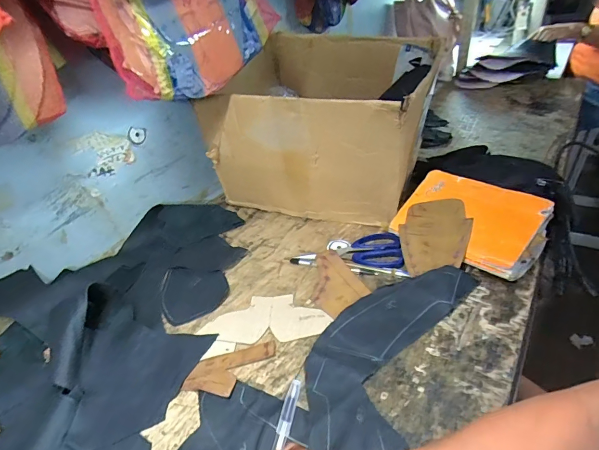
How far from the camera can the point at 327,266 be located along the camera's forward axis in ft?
1.91

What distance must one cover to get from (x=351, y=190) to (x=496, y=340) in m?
0.30

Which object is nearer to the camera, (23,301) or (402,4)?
(23,301)

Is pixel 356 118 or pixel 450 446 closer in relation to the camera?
pixel 450 446

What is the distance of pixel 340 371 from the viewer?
438 mm

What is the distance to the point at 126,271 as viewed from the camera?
62.2 cm

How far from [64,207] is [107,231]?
8.3cm

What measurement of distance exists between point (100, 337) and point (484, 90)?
119.7cm

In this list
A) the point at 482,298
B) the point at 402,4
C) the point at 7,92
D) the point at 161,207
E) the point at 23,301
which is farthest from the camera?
the point at 402,4

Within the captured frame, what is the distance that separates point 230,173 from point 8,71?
366mm

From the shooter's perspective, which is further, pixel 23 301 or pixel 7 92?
pixel 23 301

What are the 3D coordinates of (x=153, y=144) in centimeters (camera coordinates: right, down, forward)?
(-26.8, -14.7, 68.4)

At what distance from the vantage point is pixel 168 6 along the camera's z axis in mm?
481

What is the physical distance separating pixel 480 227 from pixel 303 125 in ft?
1.01

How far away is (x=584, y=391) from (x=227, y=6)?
624 mm

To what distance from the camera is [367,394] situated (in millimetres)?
413

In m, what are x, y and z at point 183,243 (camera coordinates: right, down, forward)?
(-0.210, 0.033, 0.673)

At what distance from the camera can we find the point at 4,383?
479 millimetres

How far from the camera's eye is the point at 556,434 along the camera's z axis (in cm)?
29.5

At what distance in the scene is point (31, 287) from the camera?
56.7 centimetres

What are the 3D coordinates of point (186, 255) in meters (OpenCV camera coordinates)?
(-0.196, 0.052, 0.650)

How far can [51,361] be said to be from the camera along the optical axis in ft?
1.64

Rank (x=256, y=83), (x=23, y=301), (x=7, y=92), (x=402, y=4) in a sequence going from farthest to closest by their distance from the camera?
(x=402, y=4), (x=256, y=83), (x=23, y=301), (x=7, y=92)
